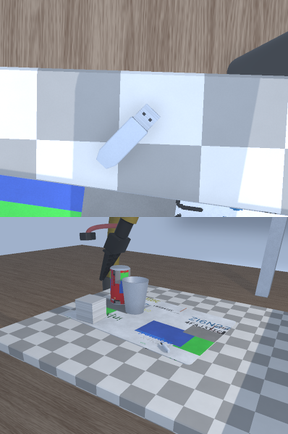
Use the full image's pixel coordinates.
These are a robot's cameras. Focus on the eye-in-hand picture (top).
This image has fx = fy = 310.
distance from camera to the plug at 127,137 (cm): 19
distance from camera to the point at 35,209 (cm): 20
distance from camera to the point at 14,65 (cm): 83
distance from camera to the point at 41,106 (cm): 20
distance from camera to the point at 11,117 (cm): 20
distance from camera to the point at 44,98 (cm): 20
